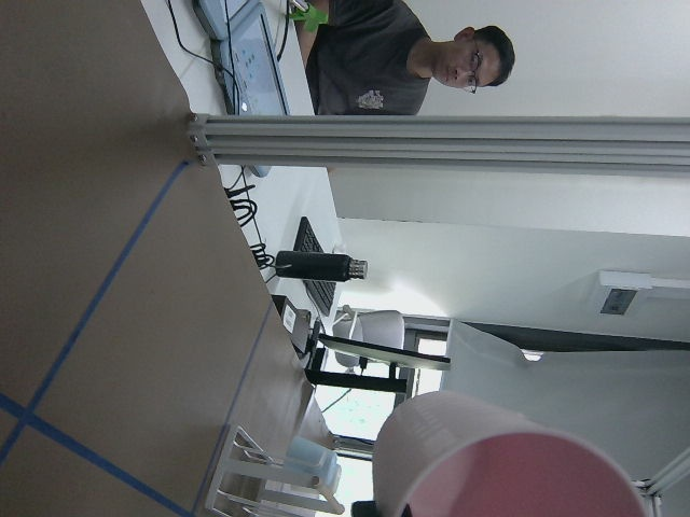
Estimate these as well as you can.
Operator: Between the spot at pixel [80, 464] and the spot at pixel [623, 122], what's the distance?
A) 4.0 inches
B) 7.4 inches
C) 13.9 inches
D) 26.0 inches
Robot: D) 26.0 inches
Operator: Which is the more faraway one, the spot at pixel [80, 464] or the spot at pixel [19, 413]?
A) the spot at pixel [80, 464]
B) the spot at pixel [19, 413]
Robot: A) the spot at pixel [80, 464]
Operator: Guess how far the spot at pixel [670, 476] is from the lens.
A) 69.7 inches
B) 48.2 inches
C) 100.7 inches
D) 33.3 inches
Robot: B) 48.2 inches
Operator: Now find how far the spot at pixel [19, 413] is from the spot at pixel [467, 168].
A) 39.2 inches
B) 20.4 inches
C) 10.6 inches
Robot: B) 20.4 inches
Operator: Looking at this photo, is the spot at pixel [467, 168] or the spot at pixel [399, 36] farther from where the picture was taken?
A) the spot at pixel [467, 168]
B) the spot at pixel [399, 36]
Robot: B) the spot at pixel [399, 36]
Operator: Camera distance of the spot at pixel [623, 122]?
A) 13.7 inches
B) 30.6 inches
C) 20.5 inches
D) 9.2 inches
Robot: C) 20.5 inches
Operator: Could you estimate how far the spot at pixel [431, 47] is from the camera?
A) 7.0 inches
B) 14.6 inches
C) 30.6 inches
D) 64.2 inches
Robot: D) 64.2 inches
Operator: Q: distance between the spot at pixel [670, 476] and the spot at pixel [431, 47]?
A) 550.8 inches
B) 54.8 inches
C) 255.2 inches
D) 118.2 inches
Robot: B) 54.8 inches
